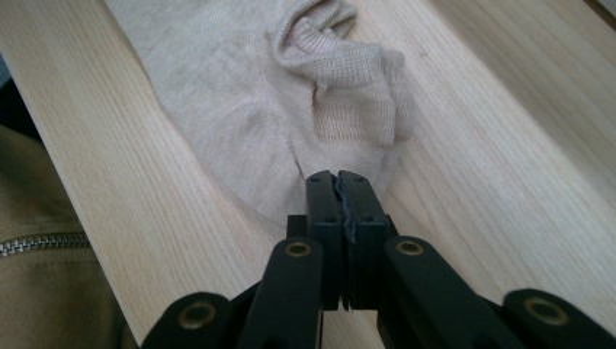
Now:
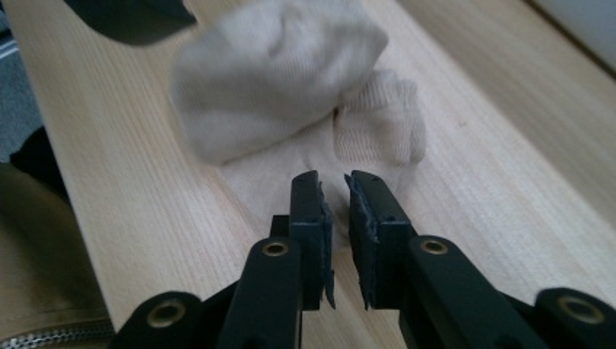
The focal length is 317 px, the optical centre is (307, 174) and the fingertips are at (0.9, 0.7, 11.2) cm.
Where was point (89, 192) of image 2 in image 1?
[63, 141]
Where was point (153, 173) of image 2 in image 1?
[122, 121]
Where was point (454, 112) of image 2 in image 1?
[415, 43]
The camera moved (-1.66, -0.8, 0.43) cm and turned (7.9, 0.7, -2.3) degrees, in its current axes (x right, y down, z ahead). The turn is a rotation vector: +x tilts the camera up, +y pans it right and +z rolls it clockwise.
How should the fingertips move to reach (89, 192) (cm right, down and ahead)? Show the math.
In image 1: (63, 141)
Lens distortion: small
With the camera's turn undone = (63, 141) rotated by (-7.9, -0.7, 2.3) degrees = (59, 175)
Shift in x = 59 - 89 = -30 px
Pixels from centre = 59 - 307 = -248 px
Depth = (focal length * move right - pixels from centre * move ahead) / shift = (317 * (-1.66) - (-248) * 0.43) / (-30) = (-526.22 - (-106.64)) / (-30) = -419.58 / (-30) = 14.0 cm
Right of the camera = (x - centre x) * depth / focal length = (89 - 307) * 14.0 / 317 = -9.6 cm
Down from the camera = (y - centre y) * depth / focal length = (192 - 174) * 14.0 / 317 = 0.8 cm
Offset = (right, down, depth) - fingertips = (-9.6, 0.8, 14.0) - (0.9, 0.7, 11.2) = (-10.5, 0.1, 2.8) cm
Is that point where the fingertips would close? no
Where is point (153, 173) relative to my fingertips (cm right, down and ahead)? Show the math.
In image 1: (122, 121)
Lens distortion: small
With the camera's turn undone = (122, 121) rotated by (-7.9, -0.7, 2.3) degrees = (121, 158)
Shift in x = 121 - 153 = -32 px
Pixels from centre = 121 - 307 = -186 px
Depth = (focal length * move right - pixels from centre * move ahead) / shift = (317 * (-1.66) - (-186) * 0.43) / (-32) = (-526.22 - (-79.98)) / (-32) = -446.24 / (-32) = 13.9 cm
Right of the camera = (x - centre x) * depth / focal length = (153 - 307) * 13.9 / 317 = -6.8 cm
Down from the camera = (y - centre y) * depth / focal length = (173 - 174) * 13.9 / 317 = 0.0 cm
Offset = (right, down, depth) - fingertips = (-6.8, 0.0, 13.9) - (0.9, 0.7, 11.2) = (-7.7, -0.7, 2.7) cm
Is that point where the fingertips would close? no
